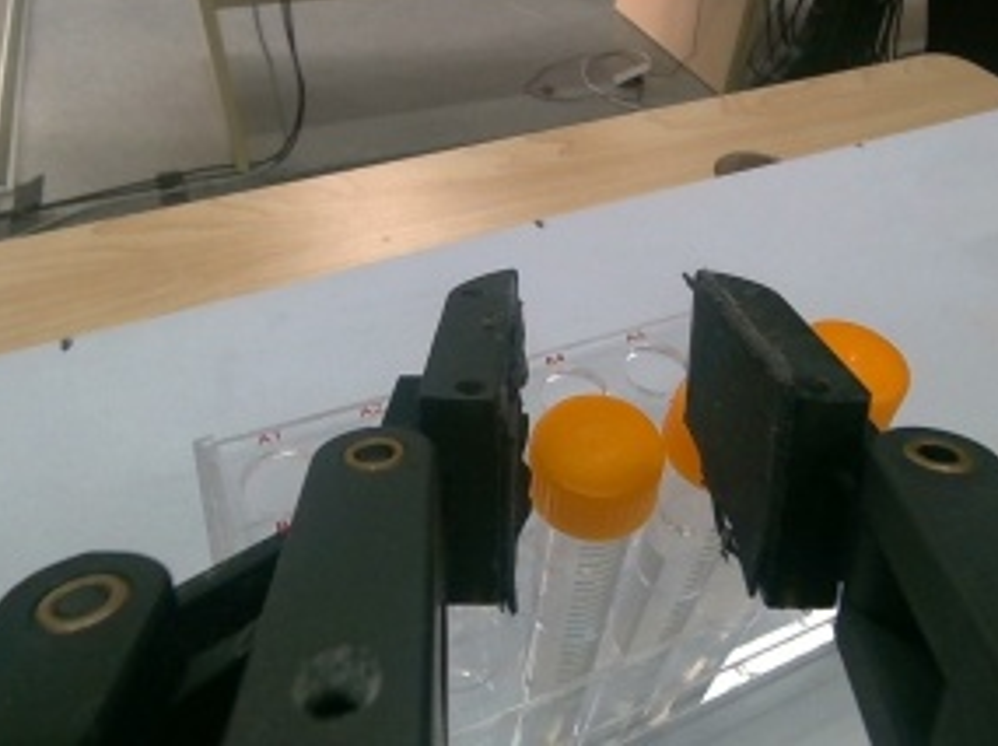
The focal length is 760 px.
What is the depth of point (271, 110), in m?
1.699
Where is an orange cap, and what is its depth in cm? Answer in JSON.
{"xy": [593, 443], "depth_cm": 10.1}
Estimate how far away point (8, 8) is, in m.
2.039
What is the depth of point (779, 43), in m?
1.757
